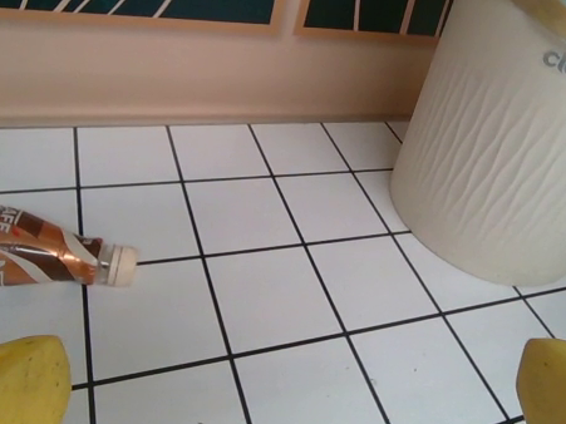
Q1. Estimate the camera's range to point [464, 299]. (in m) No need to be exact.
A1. 0.48 m

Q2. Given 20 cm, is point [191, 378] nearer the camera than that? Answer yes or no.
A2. No

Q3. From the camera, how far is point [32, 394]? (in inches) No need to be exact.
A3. 3 in

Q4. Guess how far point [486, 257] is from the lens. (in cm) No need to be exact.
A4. 48 cm

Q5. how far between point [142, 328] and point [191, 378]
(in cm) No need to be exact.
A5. 6 cm

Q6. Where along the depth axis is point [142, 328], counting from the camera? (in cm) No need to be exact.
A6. 38 cm

